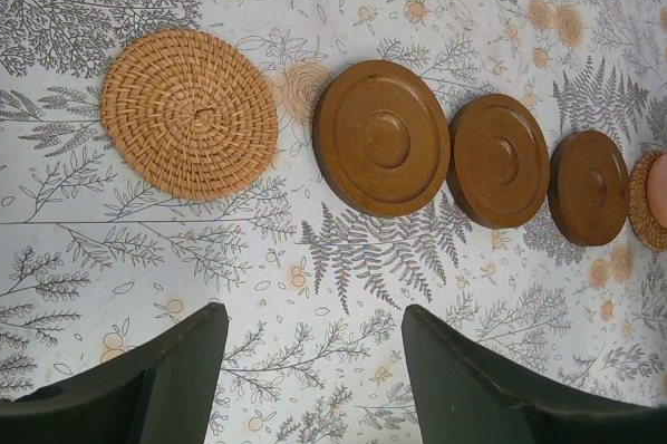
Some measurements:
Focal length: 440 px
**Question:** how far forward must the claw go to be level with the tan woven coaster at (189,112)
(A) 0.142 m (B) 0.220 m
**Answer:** A

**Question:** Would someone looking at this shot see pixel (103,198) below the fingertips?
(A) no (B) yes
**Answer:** A

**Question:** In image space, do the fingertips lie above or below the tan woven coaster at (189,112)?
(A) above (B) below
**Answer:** B

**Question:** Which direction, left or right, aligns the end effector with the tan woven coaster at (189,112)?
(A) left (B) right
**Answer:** A

